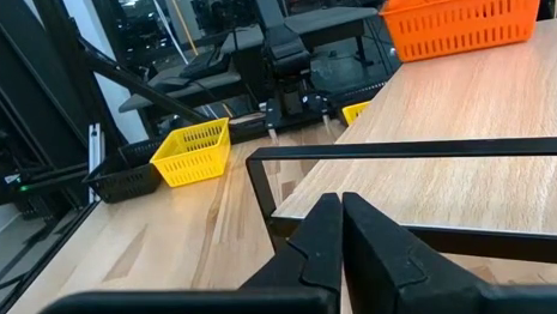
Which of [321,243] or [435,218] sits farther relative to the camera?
[435,218]

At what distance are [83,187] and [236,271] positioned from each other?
566 millimetres

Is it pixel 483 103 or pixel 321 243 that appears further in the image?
pixel 483 103

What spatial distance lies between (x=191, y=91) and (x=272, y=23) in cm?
51.7

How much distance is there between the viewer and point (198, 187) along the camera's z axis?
0.633 meters

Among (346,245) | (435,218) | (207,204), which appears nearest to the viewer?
(346,245)

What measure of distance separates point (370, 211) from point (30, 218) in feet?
14.031

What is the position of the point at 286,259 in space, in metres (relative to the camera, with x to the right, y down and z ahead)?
(0.002, 0.018, 0.068)

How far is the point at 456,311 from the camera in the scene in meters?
0.041

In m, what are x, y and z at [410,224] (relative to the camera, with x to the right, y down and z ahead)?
(0.054, 0.028, 0.155)

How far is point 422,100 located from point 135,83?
0.623 metres

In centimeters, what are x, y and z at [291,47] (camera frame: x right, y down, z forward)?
(2.5, -19.9, 69.9)

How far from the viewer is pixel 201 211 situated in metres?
0.556

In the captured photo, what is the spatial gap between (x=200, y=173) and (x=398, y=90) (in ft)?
1.309

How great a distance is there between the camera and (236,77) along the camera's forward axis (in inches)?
47.16

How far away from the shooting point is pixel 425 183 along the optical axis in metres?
0.177

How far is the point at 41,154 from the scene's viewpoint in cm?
297.2

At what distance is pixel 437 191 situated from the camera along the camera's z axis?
170 mm

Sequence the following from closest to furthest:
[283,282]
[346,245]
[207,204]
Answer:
[283,282]
[346,245]
[207,204]

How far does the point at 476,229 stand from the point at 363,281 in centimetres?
8.3

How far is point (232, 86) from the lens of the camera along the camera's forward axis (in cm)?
118.4

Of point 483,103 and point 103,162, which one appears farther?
point 103,162

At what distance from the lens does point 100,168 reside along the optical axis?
2.357 ft
